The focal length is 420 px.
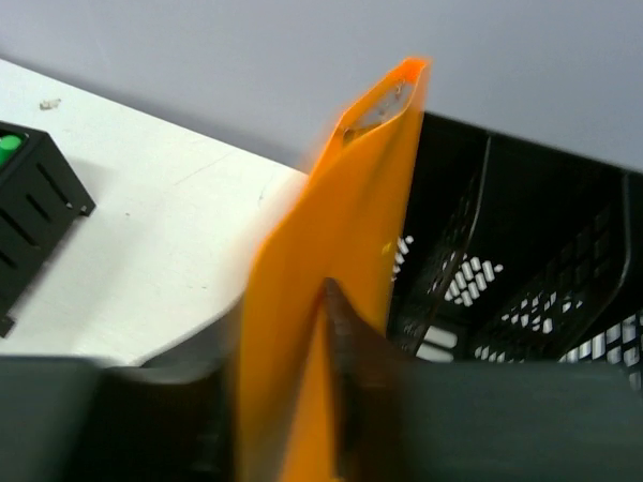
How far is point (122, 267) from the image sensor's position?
0.503m

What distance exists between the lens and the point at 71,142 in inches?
23.84

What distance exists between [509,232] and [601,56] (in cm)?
17.4

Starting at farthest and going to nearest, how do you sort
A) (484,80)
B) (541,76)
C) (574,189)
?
(484,80), (541,76), (574,189)

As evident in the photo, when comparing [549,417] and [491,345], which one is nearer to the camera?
[549,417]

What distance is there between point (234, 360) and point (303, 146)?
52.8cm

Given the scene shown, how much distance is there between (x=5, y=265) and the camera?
42.6 cm

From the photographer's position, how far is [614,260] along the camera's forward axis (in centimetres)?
24.7

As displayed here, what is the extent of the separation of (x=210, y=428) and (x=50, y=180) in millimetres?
508

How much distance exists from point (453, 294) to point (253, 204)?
0.284 m

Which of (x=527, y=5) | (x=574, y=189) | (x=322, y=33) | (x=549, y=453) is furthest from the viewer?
(x=322, y=33)

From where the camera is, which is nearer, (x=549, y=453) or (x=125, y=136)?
(x=549, y=453)

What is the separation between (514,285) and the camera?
0.368m

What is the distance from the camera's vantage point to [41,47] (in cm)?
64.3

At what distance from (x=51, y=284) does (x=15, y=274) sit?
48 millimetres

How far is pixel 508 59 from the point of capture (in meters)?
0.381

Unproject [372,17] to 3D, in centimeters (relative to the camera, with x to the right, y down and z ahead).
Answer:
(4.9, -21.5, 40.1)

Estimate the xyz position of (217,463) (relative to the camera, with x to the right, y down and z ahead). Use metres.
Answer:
(-0.017, 0.036, 0.067)

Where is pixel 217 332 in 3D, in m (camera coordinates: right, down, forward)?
(-0.023, 0.021, 0.094)

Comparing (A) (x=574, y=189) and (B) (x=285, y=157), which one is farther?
(B) (x=285, y=157)

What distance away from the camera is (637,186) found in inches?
10.09

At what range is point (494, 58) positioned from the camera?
0.385 metres

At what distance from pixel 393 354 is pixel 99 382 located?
0.059 meters
